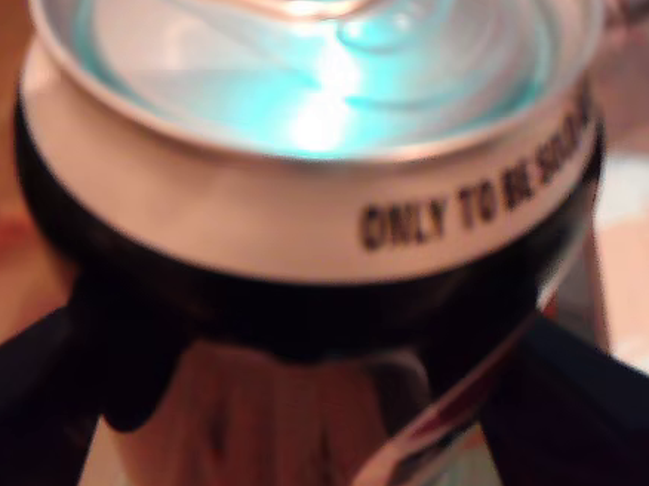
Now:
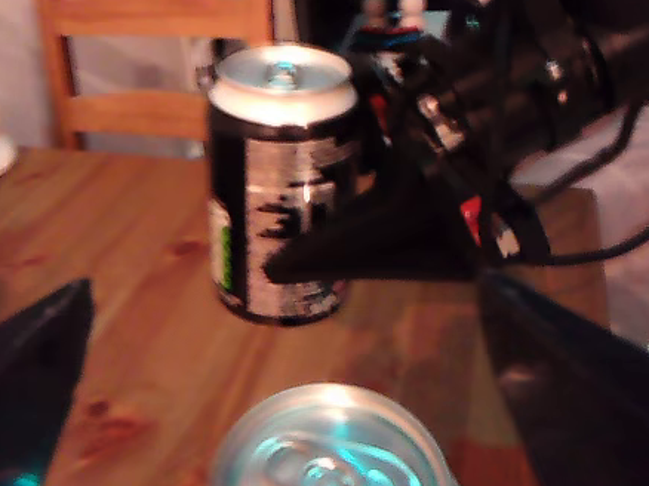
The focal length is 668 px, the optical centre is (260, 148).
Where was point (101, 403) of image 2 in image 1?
out of view
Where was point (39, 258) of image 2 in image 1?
out of view
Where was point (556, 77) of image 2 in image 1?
out of view
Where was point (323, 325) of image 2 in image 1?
hidden
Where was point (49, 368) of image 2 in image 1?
on the gripper
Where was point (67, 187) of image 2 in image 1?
out of view
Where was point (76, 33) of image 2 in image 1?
out of view
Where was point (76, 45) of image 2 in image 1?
out of view
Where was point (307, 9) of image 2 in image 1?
out of view
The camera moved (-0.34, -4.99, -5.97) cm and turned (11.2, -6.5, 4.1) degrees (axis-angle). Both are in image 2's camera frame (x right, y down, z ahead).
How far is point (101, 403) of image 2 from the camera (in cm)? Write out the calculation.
Same point in image 1: out of view, so can't triangulate
Estimated depth ~ 46.9 cm
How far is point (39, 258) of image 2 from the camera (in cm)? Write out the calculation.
Same point in image 1: out of view, so can't triangulate
Estimated depth ~ 62.8 cm
